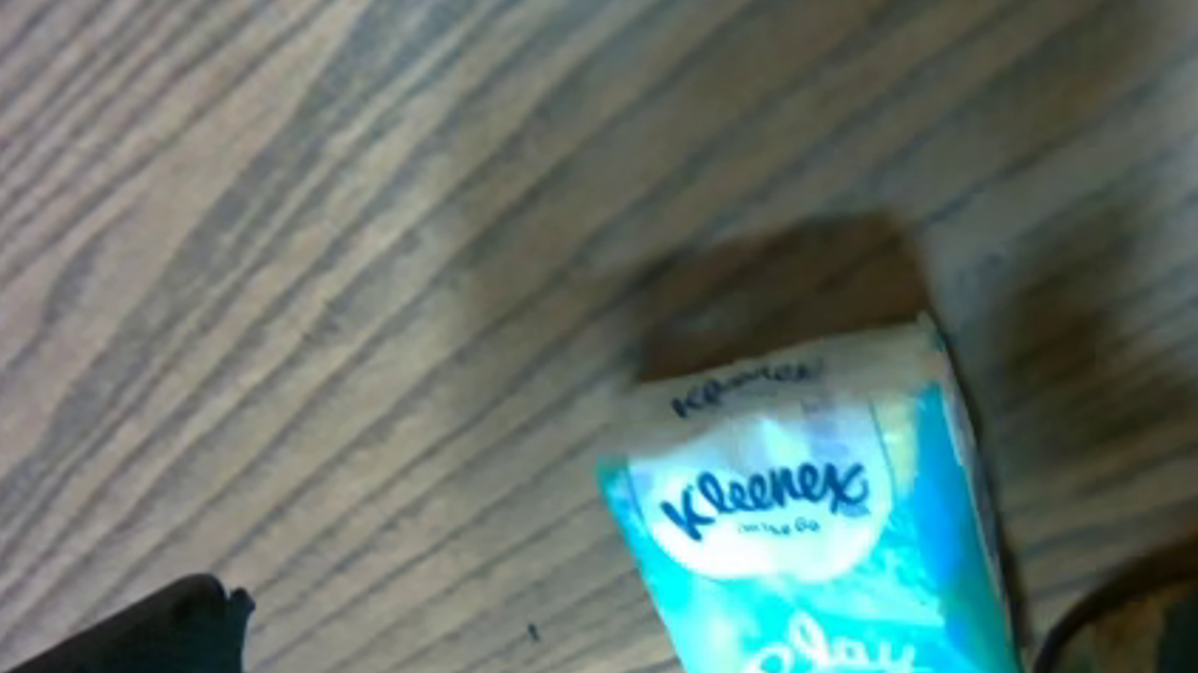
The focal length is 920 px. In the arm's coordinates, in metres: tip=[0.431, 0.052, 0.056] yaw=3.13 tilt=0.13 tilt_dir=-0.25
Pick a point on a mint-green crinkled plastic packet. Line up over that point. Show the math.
Mint-green crinkled plastic packet: pixel (793, 481)
Where the gripper would land: (757, 444)
Gap right in the image ≈ 0.005 m
Gap up in the image ≈ -0.005 m
Image right, in the arm's axes = (cos(yaw), sin(yaw)) = (cos(3.13), sin(3.13)) = (-1.000, 0.012)
Image up, in the arm's axes = (-sin(yaw), cos(yaw)) = (-0.012, -1.000)
Move = gap right × image right + gap up × image up = 0.005 × (-1.000, 0.012) + (-0.005) × (-0.012, -1.000) = (-0.005, 0.005) m
Target = tip + move = (0.431, 0.052) + (-0.005, 0.005) = (0.426, 0.057) m
Distance to move = √((-0.005)² + 0.005²) = 0.007 m
Lined up already (within 0.02 m)? 0.007 < 0.02, so yes
